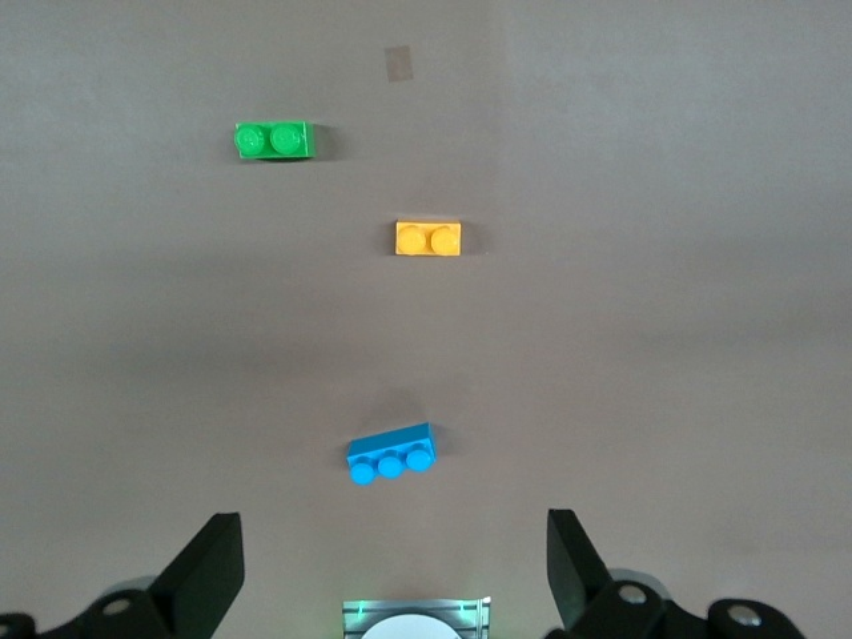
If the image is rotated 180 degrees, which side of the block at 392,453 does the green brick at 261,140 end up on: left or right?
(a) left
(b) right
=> b
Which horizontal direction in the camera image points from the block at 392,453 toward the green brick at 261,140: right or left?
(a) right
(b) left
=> b
